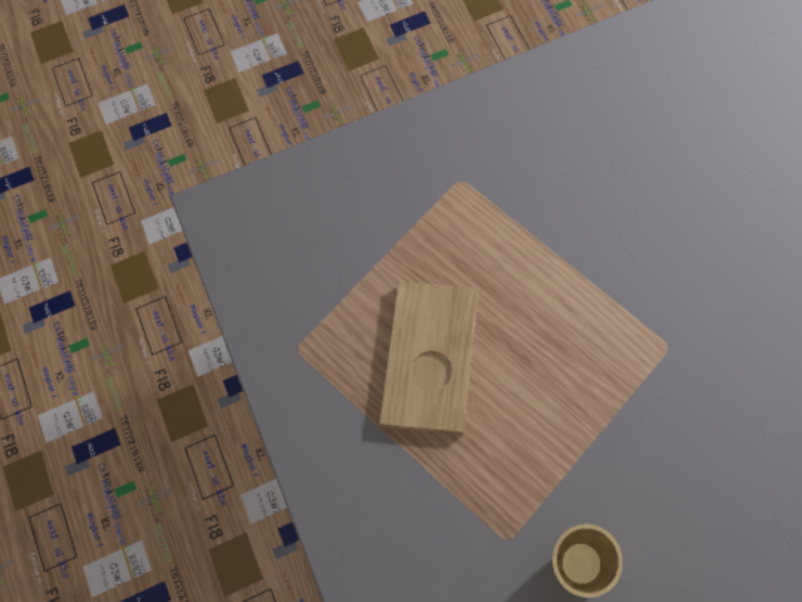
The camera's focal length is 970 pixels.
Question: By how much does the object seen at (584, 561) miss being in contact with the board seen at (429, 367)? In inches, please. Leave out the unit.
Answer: 5

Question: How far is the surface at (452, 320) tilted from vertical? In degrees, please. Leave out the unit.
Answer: 90

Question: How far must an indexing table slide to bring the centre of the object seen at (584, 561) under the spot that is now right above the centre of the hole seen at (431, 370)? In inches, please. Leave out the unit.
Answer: 9

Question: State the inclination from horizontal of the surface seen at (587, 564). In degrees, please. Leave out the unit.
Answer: 0

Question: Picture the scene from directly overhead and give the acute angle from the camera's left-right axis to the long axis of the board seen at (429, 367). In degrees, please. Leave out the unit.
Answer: 83

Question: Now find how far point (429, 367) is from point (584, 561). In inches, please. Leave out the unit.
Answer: 9

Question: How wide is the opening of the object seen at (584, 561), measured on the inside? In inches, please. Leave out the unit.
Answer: 2

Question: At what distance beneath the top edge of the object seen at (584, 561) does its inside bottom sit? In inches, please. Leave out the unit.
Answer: 2

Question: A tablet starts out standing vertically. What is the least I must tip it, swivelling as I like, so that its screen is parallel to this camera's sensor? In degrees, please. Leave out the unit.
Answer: 72

